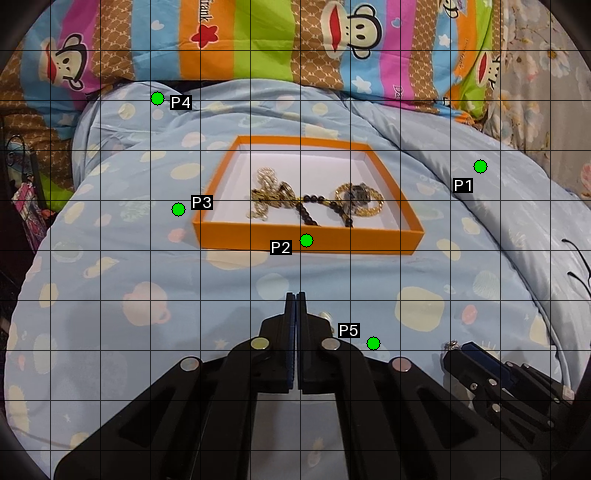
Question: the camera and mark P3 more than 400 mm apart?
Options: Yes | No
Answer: No

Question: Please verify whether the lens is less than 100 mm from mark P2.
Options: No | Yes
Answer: No

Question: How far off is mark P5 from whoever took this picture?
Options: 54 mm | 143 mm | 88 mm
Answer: 143 mm

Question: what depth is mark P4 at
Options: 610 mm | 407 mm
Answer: 407 mm

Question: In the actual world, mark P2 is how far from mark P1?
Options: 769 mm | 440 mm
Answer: 440 mm

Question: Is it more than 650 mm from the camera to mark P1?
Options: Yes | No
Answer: No

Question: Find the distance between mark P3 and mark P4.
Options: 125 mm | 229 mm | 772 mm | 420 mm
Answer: 420 mm

